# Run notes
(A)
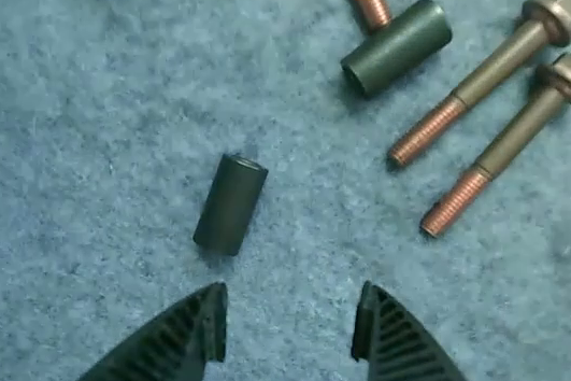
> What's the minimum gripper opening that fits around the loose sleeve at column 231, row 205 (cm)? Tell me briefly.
1.7 centimeters
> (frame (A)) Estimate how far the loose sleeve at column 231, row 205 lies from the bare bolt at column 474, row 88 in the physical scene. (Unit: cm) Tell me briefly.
Roughly 9.2 centimeters.
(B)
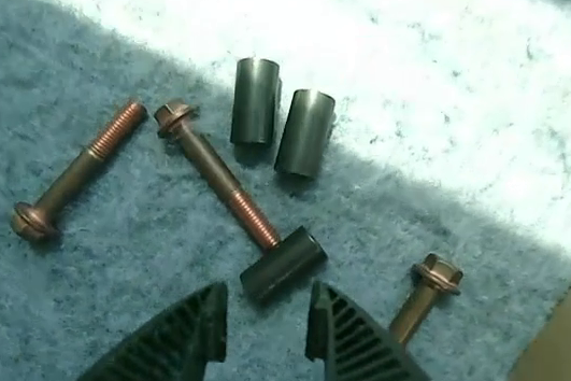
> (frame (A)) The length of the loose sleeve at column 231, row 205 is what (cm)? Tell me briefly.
3.6 centimeters end to end.
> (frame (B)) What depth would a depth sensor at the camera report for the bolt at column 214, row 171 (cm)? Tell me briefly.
The camera is 20.2 centimeters from the bolt at column 214, row 171.
